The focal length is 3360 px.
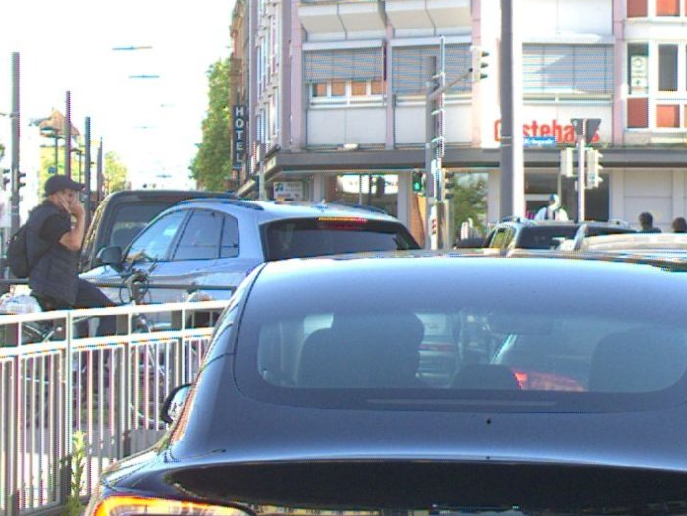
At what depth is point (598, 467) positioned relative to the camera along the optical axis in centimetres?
664

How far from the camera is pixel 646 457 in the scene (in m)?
6.72

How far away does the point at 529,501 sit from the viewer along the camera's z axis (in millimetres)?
6631

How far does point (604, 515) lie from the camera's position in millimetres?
6634
